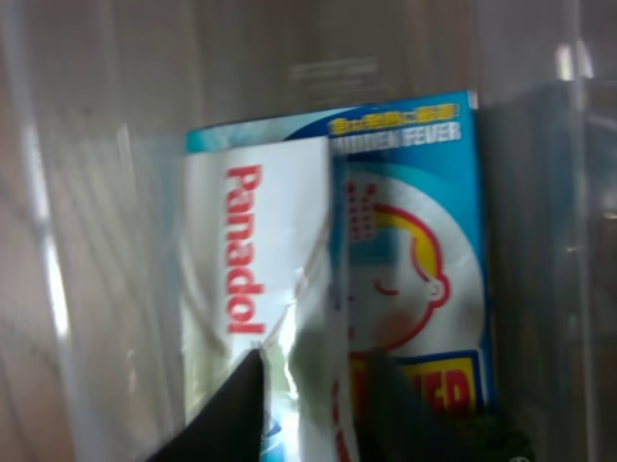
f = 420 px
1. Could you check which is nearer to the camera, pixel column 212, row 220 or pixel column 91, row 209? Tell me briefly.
Pixel column 212, row 220 sits closer.
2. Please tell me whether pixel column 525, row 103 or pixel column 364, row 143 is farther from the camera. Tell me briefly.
Pixel column 525, row 103 is more distant.
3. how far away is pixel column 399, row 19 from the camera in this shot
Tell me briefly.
About 17.0cm.
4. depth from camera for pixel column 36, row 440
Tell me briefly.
20.2cm from the camera.
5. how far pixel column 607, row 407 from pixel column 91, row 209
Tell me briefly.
It's about 24.7cm.
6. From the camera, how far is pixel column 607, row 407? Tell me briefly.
Approximately 18.3cm.
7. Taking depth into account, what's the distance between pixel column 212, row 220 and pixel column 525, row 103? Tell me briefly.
They're about 13.6cm apart.
